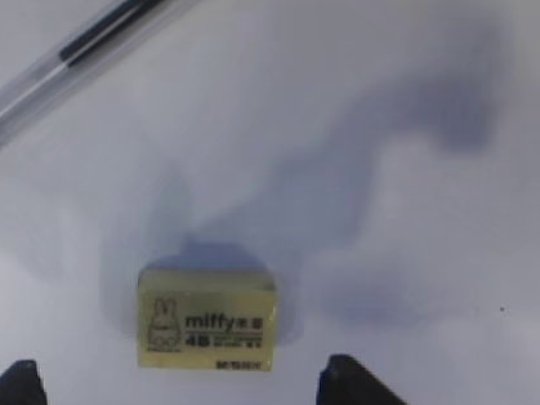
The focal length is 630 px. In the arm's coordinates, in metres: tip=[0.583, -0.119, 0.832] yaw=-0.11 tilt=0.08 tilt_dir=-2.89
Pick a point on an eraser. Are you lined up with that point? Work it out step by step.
Eraser: pixel (206, 321)
Going straight down, the gripper lands at: (183, 307)
Gap right in the image: about 0.005 m
Gap up in the image: about -0.003 m
Image right, in the arm's axes = (cos(yaw), sin(yaw)) = (cos(-0.11), sin(-0.11)) = (0.994, -0.110)
Image up, in the arm's axes = (-sin(yaw), cos(yaw)) = (0.110, 0.994)
Move = gap right * image right + gap up * image up = 0.005 * (0.994, -0.110) + (-0.003) * (0.110, 0.994) = (0.005, -0.004) m
Goal = tip + move = (0.583, -0.119) + (0.005, -0.004) = (0.588, -0.123) m
Length of the move = sqrt(0.005^2 + (-0.004)^2) = 0.006 m
Lined up (within 0.02 m)? 0.006 < 0.02, so yes
